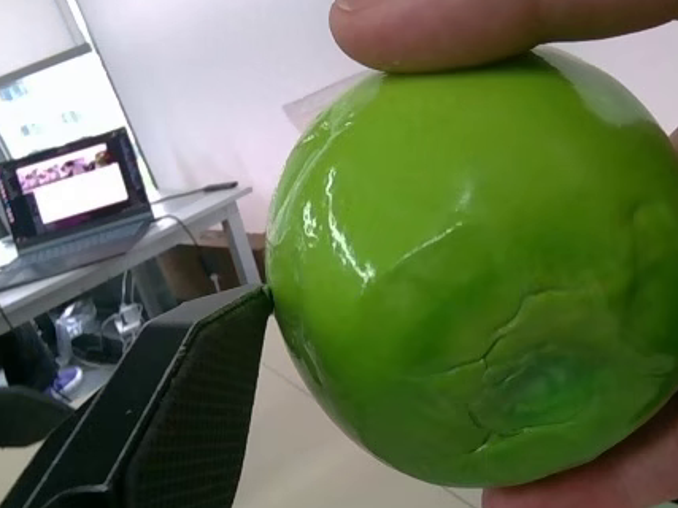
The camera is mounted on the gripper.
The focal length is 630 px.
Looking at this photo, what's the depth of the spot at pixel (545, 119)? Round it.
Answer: 8 cm.
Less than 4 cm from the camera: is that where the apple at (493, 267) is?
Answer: No.
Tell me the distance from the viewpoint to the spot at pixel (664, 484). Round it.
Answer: 11 cm.
